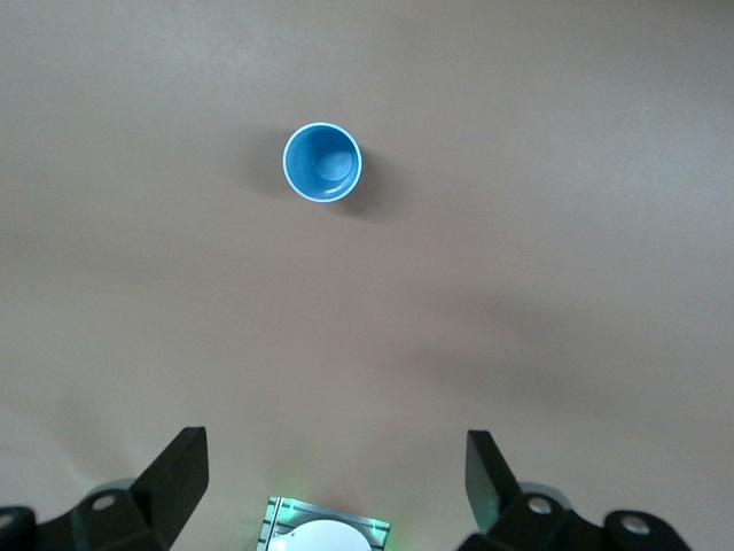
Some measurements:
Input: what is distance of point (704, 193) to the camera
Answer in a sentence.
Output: The distance from the camera to point (704, 193) comes out to 54.6 centimetres.
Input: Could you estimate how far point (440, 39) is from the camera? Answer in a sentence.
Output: Point (440, 39) appears at a camera distance of 50.5 centimetres.
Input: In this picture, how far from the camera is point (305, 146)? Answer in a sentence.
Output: Point (305, 146) sits 49.5 centimetres from the camera.
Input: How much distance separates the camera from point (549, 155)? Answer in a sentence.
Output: The z-distance from the camera to point (549, 155) is 53.7 centimetres.
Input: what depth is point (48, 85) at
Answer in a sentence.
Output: The depth of point (48, 85) is 52.5 centimetres.
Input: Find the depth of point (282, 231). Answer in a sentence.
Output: Point (282, 231) appears at a camera distance of 56.9 centimetres.
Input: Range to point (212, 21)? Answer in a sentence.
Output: The z-distance from the camera to point (212, 21) is 50.4 centimetres.
